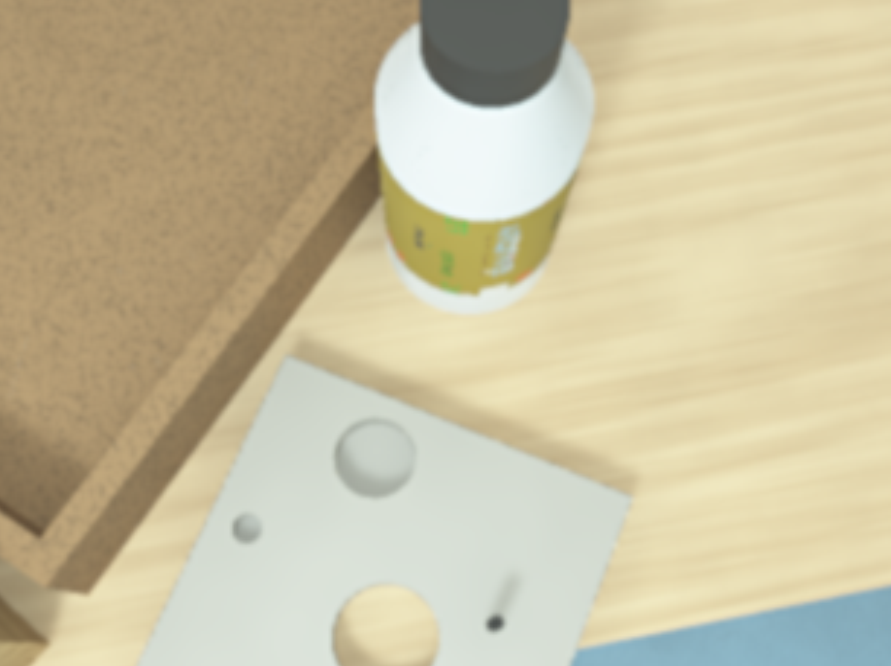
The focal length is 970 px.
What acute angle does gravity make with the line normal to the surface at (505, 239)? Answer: 90°
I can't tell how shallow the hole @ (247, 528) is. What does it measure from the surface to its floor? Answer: 0.2 in
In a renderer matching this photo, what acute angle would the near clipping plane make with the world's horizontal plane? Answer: 19°
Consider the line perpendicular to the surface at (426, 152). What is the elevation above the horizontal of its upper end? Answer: 30°
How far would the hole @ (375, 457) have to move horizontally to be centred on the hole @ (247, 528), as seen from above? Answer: 1.6 in
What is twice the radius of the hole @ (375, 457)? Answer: 0.9 in
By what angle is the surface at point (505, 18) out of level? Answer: 0°
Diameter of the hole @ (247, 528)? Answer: 0.3 in
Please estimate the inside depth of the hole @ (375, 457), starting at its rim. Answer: 0.3 in
